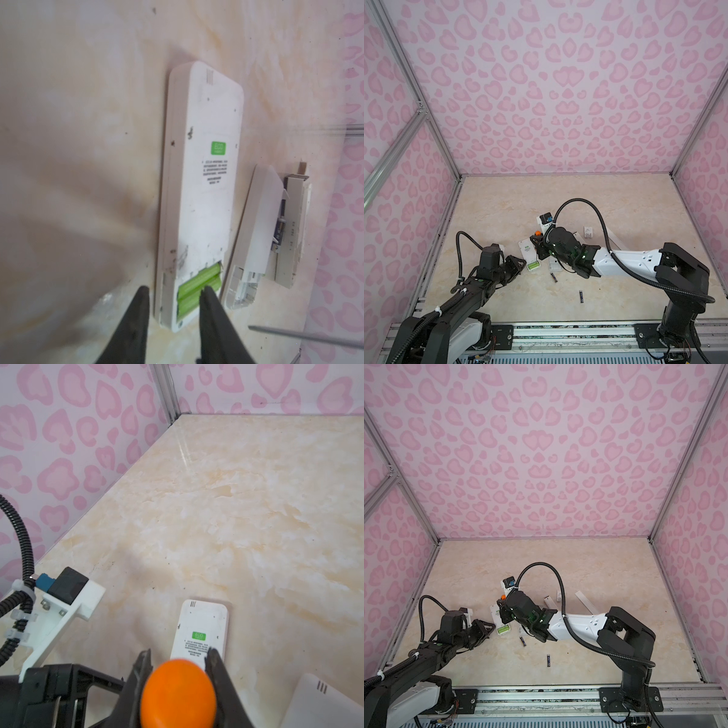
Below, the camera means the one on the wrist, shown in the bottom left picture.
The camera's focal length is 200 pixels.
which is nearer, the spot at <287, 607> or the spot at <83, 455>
the spot at <287, 607>
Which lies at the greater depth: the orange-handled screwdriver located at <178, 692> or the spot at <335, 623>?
the spot at <335, 623>
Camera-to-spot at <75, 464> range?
481 millimeters
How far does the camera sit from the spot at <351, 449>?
323 millimeters
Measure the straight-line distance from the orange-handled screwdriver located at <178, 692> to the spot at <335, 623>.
213 millimeters
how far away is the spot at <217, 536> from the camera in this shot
309 millimeters
